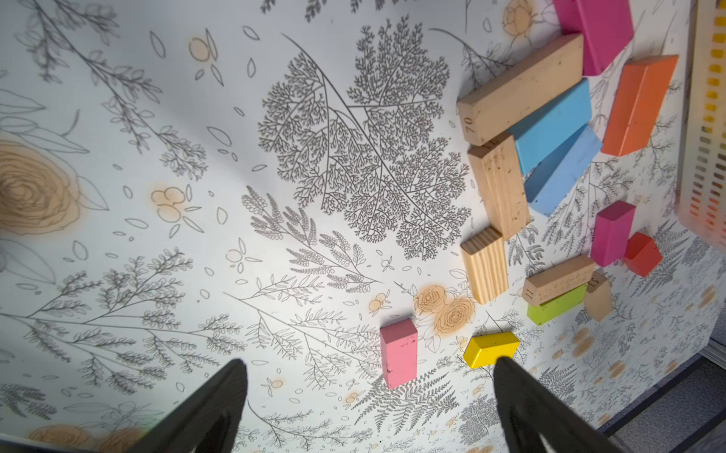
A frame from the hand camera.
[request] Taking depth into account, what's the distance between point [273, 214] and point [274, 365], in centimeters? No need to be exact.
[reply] 12
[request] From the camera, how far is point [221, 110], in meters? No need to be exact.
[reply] 0.12
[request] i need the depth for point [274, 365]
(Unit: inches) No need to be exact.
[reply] 8
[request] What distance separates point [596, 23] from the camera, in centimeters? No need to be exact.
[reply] 14
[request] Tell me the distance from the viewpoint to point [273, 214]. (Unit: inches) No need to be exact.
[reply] 6
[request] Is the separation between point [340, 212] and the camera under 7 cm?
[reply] Nope.
